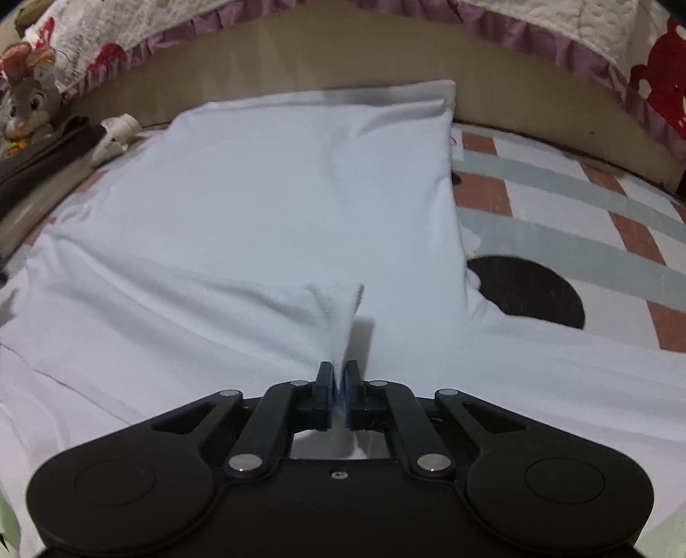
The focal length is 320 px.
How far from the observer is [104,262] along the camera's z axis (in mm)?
243

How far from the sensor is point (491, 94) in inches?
14.14

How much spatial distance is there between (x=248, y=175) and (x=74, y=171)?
0.410 meters

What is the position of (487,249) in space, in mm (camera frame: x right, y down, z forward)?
(115, -34, 229)

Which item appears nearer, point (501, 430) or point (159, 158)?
point (501, 430)

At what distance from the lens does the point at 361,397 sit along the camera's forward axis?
98 mm

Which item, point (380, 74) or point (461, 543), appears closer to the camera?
point (461, 543)

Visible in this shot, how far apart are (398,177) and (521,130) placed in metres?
0.273

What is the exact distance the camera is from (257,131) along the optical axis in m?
0.393

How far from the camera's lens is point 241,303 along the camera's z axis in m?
0.188

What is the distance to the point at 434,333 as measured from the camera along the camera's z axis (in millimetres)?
184

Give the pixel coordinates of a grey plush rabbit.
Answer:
(30, 101)

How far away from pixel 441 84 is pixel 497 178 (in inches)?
7.58

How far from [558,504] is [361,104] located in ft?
1.646

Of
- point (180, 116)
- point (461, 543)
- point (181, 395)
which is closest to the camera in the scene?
point (461, 543)

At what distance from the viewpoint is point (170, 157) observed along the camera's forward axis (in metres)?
0.384

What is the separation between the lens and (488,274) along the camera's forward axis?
0.696ft

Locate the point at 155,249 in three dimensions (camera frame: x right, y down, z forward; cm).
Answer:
(-16.3, -3.9, 25.6)
